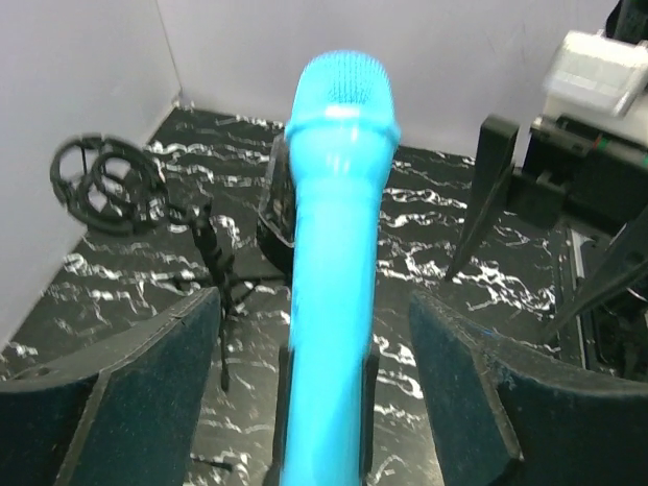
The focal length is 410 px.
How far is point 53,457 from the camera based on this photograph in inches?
2.33

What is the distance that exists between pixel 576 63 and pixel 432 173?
0.529 metres

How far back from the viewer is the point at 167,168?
70.3 cm

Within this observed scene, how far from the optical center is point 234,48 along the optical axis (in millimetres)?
720

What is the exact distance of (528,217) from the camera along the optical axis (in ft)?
1.020

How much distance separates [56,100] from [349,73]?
531 millimetres

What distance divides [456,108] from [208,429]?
62.0 centimetres

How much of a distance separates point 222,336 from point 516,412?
49.6cm

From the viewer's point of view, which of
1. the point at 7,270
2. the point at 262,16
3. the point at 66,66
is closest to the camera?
the point at 7,270

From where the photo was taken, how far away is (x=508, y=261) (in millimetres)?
617

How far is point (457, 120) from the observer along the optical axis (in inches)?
28.30

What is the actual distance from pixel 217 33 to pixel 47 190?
384 millimetres

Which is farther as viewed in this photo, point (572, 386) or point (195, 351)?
point (195, 351)

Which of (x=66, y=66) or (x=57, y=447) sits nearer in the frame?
(x=57, y=447)

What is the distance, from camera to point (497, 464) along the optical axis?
79 mm

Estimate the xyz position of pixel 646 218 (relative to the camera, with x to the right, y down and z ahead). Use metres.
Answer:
(0.175, -0.013, 0.222)

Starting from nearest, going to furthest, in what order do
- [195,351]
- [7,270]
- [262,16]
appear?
[195,351] < [7,270] < [262,16]

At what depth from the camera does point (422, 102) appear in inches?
27.97

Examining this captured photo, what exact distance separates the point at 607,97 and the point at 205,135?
67.8 centimetres

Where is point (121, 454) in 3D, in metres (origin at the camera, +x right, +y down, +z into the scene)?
(-0.039, 0.041, 0.077)

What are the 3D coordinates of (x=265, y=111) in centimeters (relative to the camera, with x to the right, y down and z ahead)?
(-11.6, -26.1, 81.2)

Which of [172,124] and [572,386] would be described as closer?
[572,386]

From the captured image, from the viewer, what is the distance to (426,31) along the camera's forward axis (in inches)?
24.35
